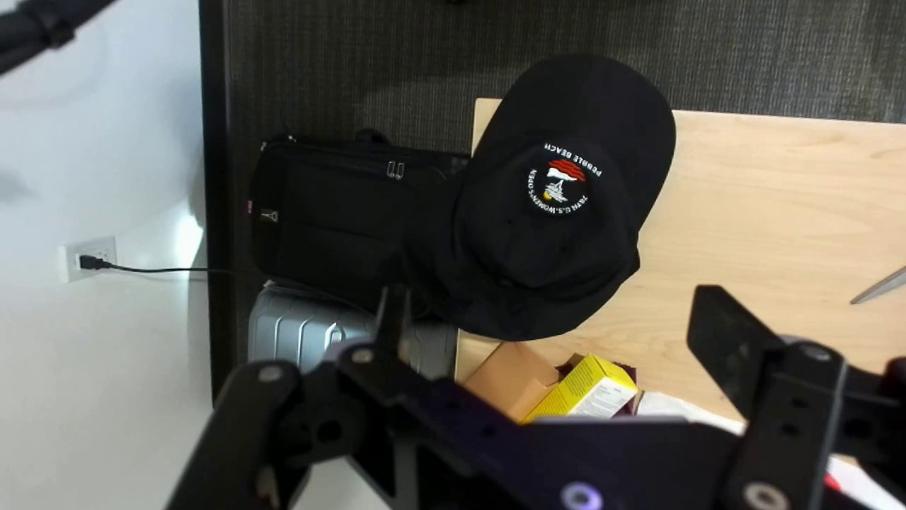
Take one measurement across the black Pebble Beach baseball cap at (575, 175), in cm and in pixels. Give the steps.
Actual size ≈ 26.2 cm
Endpoints: (464, 328), (646, 79)
Size in the image = √((646 - 464)² + (328 - 79)²) = 308 px
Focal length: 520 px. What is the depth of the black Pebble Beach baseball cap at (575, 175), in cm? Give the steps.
Distance from the camera = focal length × actual size / size in the image = 520 × 26.2 / 308 = 44.2 cm
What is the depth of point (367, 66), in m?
1.270
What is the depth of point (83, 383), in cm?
100.9
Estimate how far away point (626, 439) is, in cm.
9.3
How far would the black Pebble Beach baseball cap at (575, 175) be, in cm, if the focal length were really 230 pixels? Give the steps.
Distance from the camera = focal length × actual size / size in the image = 230 × 26.2 / 308 = 19.6 cm
